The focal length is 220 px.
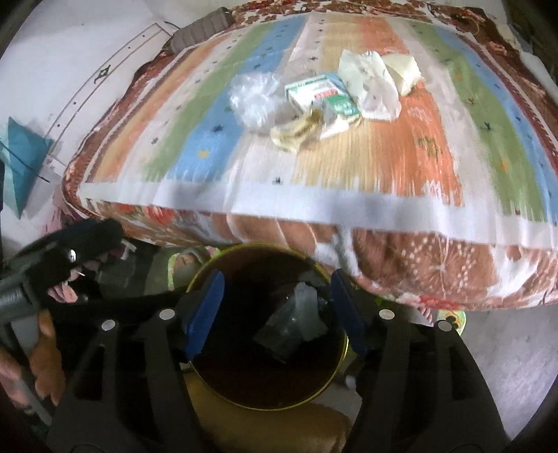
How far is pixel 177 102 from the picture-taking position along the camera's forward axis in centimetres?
46.5

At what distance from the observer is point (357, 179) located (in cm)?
23.1

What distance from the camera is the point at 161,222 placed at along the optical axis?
1.162ft

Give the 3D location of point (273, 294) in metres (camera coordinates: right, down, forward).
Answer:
(-0.007, 0.180, 0.503)

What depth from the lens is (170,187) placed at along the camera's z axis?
0.322 meters

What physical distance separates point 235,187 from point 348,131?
6.72 inches

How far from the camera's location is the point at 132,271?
0.840 m

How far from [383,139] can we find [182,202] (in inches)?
11.96

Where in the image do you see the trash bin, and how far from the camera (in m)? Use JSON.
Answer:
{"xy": [209, 379], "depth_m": 0.244}

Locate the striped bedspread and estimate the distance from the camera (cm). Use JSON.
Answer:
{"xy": [401, 163], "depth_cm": 22.0}

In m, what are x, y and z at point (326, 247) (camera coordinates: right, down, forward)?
(0.058, 0.031, 0.248)

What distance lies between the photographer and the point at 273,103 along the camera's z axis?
25.0 centimetres

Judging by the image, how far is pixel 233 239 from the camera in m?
0.306

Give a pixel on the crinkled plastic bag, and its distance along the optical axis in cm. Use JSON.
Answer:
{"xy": [252, 99], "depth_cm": 25.0}

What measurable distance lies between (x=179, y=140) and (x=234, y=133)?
13.2 cm

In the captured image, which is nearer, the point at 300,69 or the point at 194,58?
the point at 300,69

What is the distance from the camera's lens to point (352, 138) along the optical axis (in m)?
0.256

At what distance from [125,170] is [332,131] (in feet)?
1.510

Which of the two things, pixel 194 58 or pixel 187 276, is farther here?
pixel 194 58
